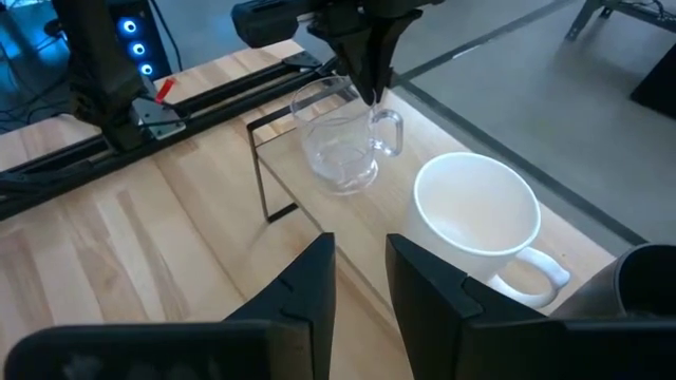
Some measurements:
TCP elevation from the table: 0.328 m
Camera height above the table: 0.425 m
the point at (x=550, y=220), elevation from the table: 0.148 m
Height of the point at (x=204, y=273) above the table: 0.000 m
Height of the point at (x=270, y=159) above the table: 0.147 m
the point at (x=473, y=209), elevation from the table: 0.200 m
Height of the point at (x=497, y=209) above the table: 0.215 m
